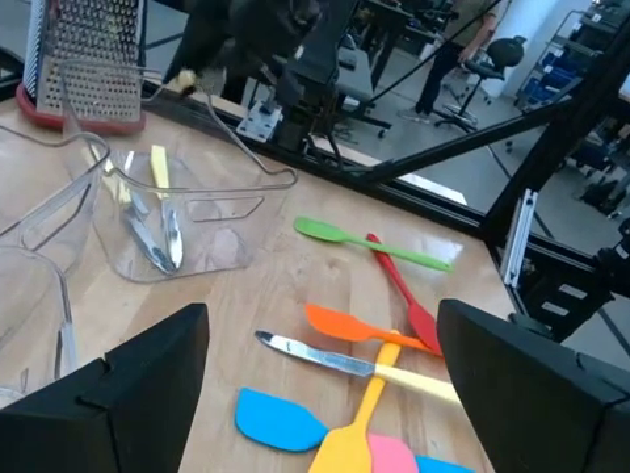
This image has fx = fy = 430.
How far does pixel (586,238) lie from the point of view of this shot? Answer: Depth: 128.4 inches.
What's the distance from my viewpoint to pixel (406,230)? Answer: Roughly 24.6 inches.
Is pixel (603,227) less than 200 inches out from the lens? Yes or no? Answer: Yes.
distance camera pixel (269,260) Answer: I'd estimate 17.7 inches.
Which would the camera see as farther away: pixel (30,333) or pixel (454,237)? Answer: It would be pixel (454,237).
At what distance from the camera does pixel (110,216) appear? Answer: That's 15.8 inches.
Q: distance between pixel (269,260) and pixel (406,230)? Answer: Close to 10.0 inches.
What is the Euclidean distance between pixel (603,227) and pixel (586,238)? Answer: It's about 19.4 inches.
